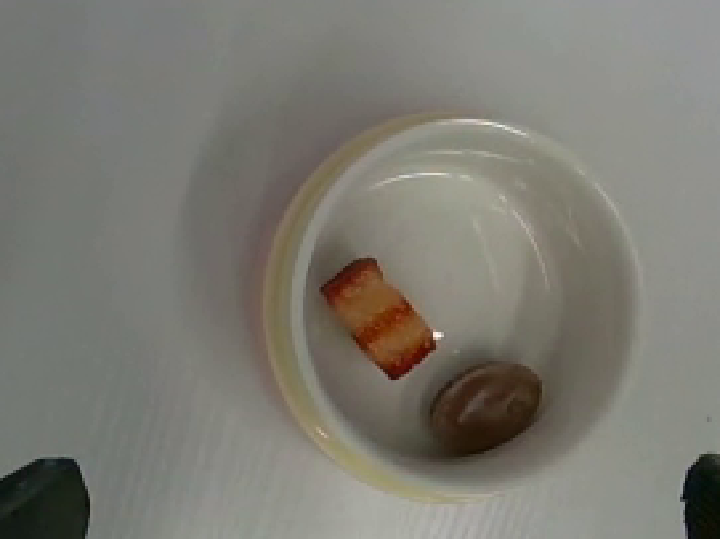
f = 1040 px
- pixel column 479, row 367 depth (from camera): 32.4 centimeters
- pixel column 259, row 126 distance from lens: 33.6 centimeters
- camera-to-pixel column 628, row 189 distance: 37.2 centimeters
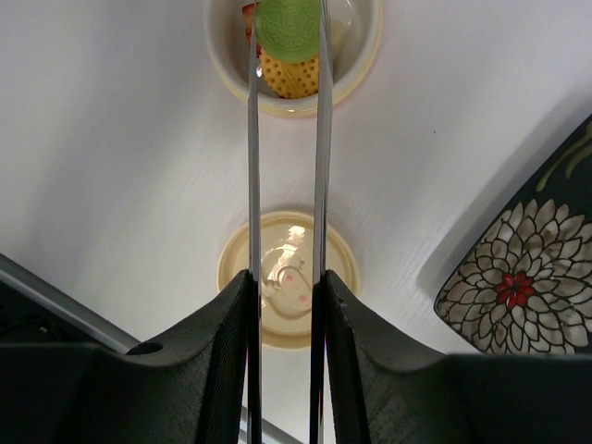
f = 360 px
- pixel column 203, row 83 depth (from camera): 28.9 centimeters
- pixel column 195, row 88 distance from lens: 29.0 centimeters
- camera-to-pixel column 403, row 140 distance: 27.6 centimeters
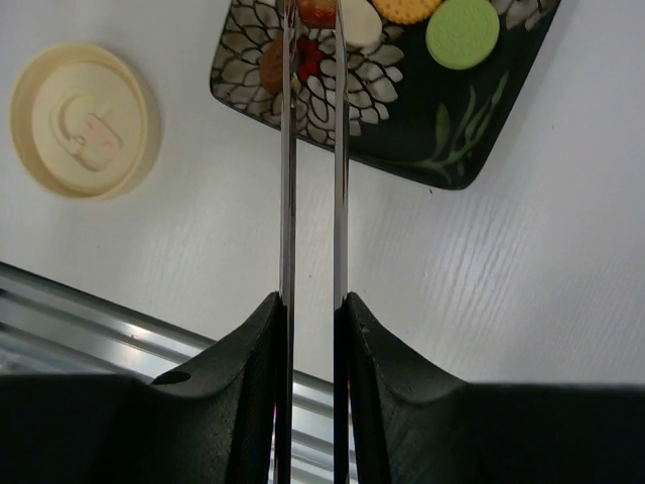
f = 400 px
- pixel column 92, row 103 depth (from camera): 30.2 centimeters
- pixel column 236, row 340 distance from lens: 9.7 centimeters
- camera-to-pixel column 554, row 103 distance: 26.1 centimeters
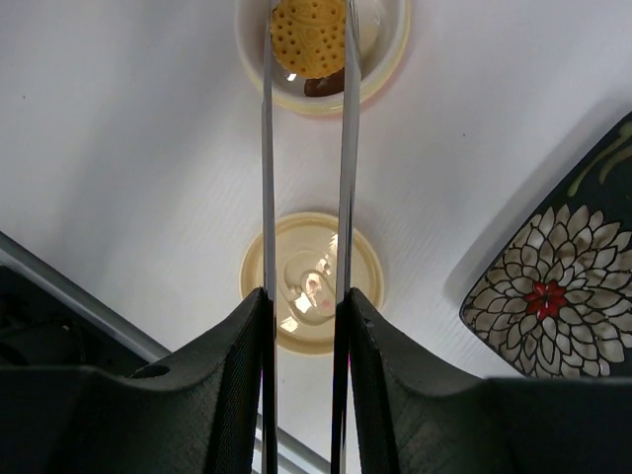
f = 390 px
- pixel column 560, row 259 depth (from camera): 27.6 centimeters
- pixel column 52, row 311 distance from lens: 36.3 centimeters
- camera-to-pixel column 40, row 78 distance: 33.8 centimeters
